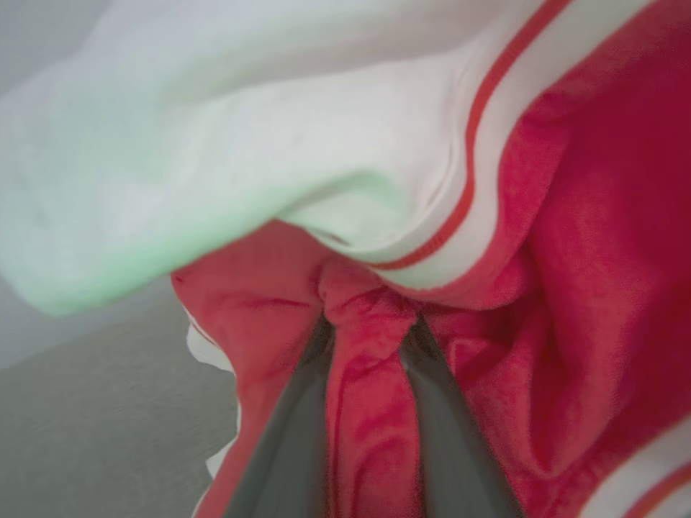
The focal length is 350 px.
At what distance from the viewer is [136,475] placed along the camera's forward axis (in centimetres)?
26.0

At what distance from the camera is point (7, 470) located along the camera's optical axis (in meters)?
0.27

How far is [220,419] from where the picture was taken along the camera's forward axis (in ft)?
0.91

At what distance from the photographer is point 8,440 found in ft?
0.94

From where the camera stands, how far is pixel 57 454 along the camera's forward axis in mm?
275

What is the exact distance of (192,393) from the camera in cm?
29.4

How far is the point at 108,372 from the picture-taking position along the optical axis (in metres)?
0.32

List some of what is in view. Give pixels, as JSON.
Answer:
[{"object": "garment", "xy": [637, 216]}]

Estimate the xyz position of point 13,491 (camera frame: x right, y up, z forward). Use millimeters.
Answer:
(-242, -169, 262)

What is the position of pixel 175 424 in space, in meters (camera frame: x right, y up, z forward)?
(-0.129, -0.126, 0.280)

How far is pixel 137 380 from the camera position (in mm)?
308
